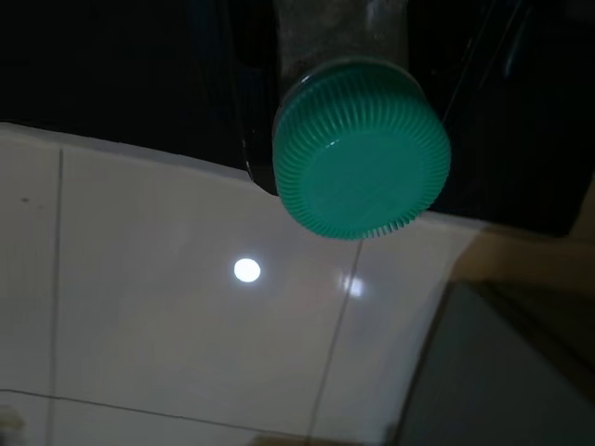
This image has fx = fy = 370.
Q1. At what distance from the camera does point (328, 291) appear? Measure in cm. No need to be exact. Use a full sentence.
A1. Seen from the camera, point (328, 291) lies at a depth of 74 centimetres.

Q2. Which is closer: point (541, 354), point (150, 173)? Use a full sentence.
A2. For point (541, 354) versus point (150, 173), closer to the camera is point (541, 354).

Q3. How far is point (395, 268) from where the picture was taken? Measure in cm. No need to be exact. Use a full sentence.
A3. Judging by eye, point (395, 268) is 73 centimetres from the camera.

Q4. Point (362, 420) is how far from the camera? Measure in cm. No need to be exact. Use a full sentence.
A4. The z-distance from the camera to point (362, 420) is 85 centimetres.

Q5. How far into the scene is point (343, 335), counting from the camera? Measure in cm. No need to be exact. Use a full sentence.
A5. From the lens, point (343, 335) is about 78 centimetres away.

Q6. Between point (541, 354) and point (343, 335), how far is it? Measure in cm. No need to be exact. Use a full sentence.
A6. Measured point to point, point (343, 335) and point (541, 354) are 38 centimetres apart.

